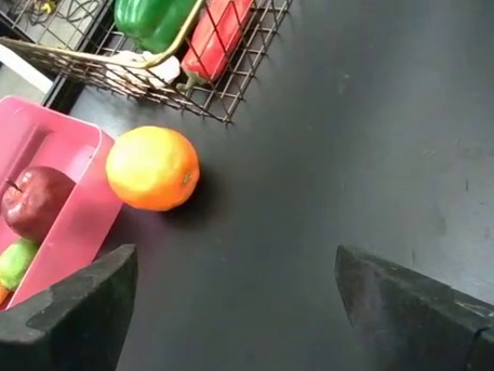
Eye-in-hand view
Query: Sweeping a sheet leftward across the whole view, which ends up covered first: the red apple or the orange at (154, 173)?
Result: The orange.
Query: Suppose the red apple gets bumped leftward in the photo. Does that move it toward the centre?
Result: No.
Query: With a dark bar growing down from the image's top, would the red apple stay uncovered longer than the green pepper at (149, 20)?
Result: Yes.
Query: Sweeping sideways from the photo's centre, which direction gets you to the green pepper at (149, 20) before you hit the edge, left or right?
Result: Left.
